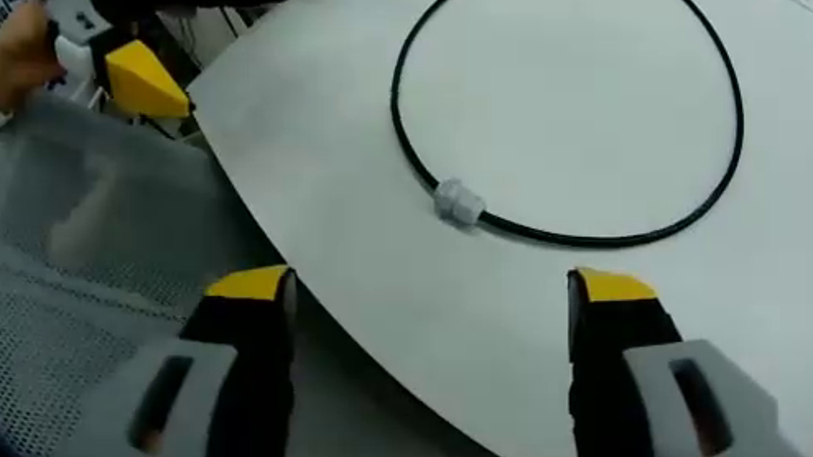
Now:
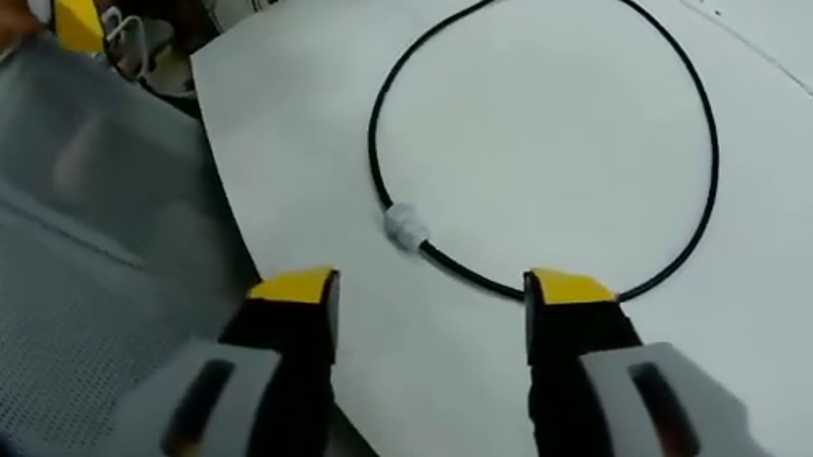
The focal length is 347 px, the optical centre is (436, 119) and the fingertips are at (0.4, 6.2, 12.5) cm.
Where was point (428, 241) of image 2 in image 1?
[486, 211]
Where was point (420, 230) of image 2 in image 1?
[475, 202]
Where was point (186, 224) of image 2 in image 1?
[219, 260]
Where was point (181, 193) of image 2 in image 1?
[205, 231]
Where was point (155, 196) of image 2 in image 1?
[177, 239]
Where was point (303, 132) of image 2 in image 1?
[323, 136]
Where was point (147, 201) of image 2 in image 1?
[172, 244]
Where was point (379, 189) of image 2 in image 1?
[420, 172]
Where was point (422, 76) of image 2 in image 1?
[431, 55]
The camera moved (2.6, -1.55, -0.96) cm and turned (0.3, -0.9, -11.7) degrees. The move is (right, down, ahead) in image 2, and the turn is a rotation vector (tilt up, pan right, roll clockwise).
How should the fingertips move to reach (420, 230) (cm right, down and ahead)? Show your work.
Match in image 1: (475, 202)
Lens distortion: small
Without the rotation = (475, 202) rotated by (-0.3, 0.9, 11.7) degrees = (463, 211)
Parallax in x = 463 - 420 = 43 px
Pixels from centre = 463 - 436 = 27 px
Depth = (focal length * move right - pixels from centre * move ahead) / parallax = (347 * 2.6 - 27 * (-0.96)) / 43 = (902.2 - (-25.92)) / 43 = 928.12 / 43 = 21.6 cm
Right of the camera ≈ -1.0 cm
Down from the camera ≈ 7.2 cm
Offset = (right, down, depth) - fingertips = (-1.0, 7.2, 21.6) - (0.4, 6.2, 12.5) = (-1.4, 1.0, 9.1) cm
Would closing now pinch that exact spot? no
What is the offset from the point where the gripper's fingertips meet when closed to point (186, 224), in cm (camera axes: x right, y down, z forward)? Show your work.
Match in image 1: (219, 260)
Lens distortion: too large to triangulate
Depth by eye ≈ 22.6 cm
Right of the camera ≈ -20.9 cm
Down from the camera ≈ 8.8 cm
Offset = (right, down, depth) - fingertips = (-20.9, 8.8, 22.6) - (0.4, 6.2, 12.5) = (-21.3, 2.6, 10.1) cm
Would closing now pinch that exact spot? no
